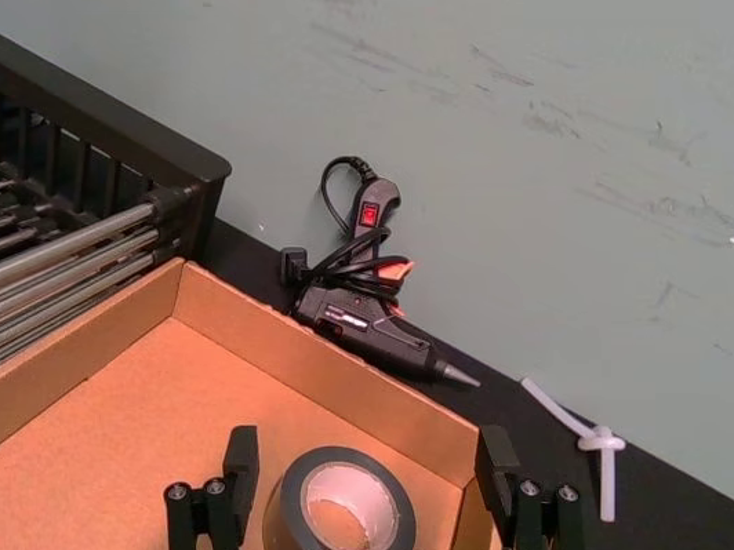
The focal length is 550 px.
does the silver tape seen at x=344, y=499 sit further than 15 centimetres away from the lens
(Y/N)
Y
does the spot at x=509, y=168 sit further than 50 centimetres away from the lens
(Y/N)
N
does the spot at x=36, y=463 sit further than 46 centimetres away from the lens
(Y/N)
N
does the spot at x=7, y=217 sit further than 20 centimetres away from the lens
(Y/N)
Y
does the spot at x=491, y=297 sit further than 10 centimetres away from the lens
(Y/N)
Y
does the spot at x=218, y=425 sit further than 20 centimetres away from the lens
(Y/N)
Y
